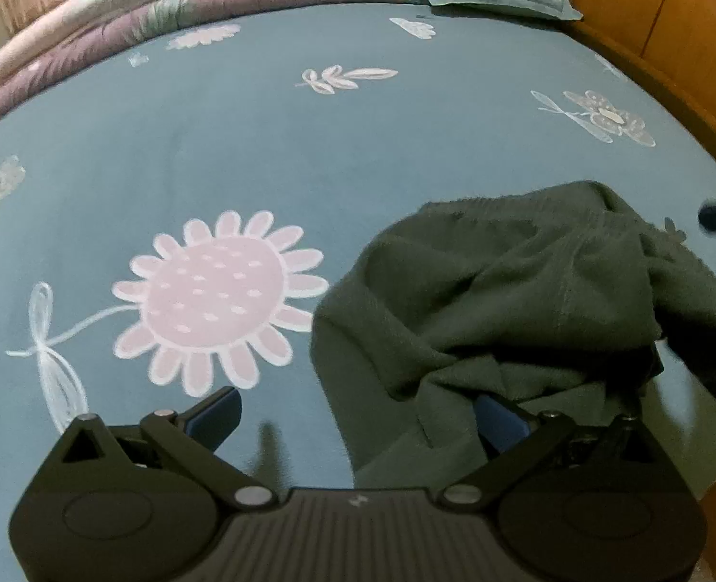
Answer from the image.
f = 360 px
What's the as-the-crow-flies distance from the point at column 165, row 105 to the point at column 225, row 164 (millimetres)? 187 millimeters
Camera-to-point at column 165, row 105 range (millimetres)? 355 millimeters
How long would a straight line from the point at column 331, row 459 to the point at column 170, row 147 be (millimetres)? 320 millimeters
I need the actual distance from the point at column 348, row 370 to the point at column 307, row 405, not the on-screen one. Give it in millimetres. 36 millimeters
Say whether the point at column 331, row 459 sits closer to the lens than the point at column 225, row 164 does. yep
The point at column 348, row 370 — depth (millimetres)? 163 millimeters
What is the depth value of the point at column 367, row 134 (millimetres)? 309 millimeters
